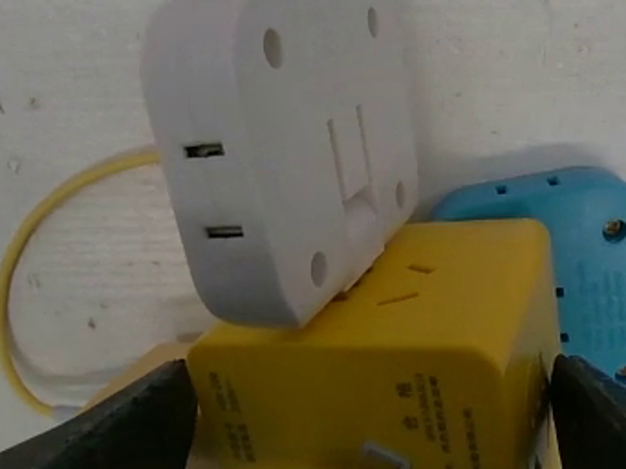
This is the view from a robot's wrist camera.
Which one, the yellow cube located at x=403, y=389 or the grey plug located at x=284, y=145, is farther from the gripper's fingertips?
the grey plug
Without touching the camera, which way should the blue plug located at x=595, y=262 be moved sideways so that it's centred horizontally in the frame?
left
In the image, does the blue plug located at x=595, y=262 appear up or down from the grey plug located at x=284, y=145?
down
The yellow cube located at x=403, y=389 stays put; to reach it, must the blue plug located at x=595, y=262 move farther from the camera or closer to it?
closer
